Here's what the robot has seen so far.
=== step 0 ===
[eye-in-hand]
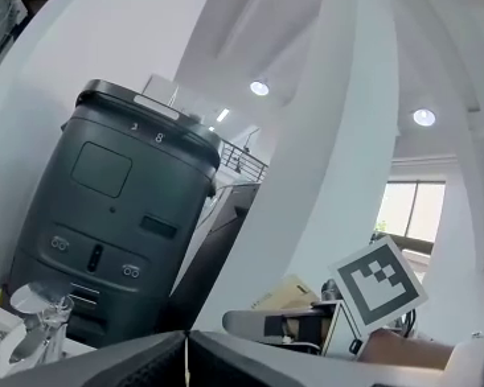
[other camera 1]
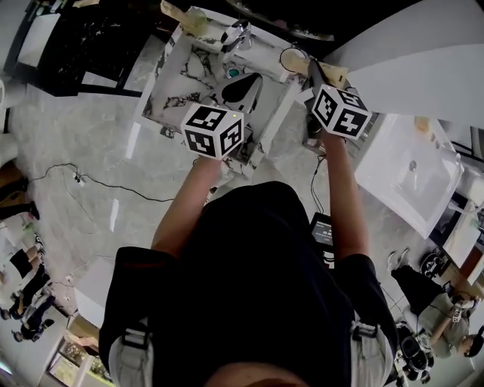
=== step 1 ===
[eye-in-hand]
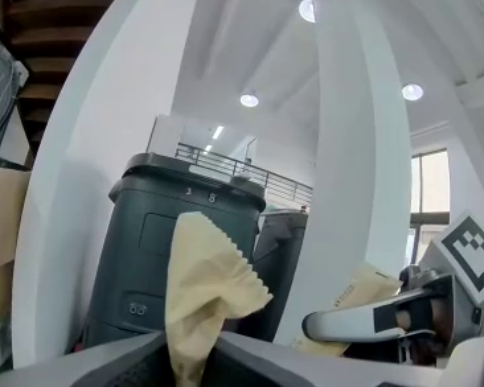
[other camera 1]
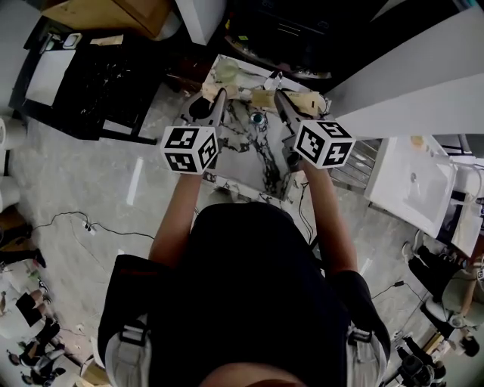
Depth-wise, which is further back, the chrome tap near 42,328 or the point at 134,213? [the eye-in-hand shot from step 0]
The point at 134,213
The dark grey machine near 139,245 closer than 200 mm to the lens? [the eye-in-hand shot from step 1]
Nope
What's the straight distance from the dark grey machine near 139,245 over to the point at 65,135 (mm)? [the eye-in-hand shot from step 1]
About 394 mm
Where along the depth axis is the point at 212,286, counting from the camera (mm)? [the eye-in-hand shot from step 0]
About 755 mm
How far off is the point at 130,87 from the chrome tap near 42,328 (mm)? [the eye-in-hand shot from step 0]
About 1677 mm
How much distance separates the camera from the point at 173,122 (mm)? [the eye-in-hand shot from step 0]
About 519 mm
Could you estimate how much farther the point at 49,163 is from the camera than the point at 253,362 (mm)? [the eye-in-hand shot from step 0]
About 366 mm
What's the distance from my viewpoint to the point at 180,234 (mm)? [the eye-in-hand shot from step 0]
About 596 mm
